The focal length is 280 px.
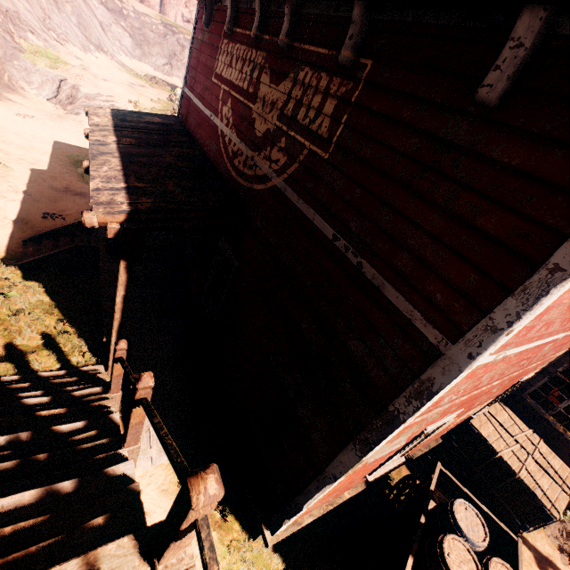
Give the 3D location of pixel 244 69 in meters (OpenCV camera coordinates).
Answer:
(-0.74, -3.94, 5.23)

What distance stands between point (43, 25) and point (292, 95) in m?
27.2

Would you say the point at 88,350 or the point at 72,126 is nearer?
the point at 88,350

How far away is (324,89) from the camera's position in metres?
3.46

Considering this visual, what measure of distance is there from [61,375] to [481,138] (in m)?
7.33

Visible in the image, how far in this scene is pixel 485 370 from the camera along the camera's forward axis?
112 inches

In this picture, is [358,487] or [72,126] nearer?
[358,487]

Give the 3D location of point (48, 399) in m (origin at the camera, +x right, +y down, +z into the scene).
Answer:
(-3.56, 1.72, 4.29)

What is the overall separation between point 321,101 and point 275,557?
22.8 feet

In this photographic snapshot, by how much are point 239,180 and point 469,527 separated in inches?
272

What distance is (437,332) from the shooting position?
7.55 ft

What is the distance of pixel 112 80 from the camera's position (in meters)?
20.3

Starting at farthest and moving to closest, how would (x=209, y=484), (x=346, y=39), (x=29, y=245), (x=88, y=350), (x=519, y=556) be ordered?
(x=29, y=245)
(x=88, y=350)
(x=519, y=556)
(x=346, y=39)
(x=209, y=484)

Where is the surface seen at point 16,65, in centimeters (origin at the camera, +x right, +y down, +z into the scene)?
(-1577, -1289, 1673)

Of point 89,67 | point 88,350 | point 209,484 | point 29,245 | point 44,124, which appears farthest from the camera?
point 89,67

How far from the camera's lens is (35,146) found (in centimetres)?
1247

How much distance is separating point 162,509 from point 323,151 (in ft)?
19.8

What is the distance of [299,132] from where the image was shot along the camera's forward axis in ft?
12.7

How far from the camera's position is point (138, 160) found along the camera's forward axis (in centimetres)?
566

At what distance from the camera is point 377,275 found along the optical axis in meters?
2.78

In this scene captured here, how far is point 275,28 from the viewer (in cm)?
439

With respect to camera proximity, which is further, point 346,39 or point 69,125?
point 69,125

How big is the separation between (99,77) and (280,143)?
23.1 metres
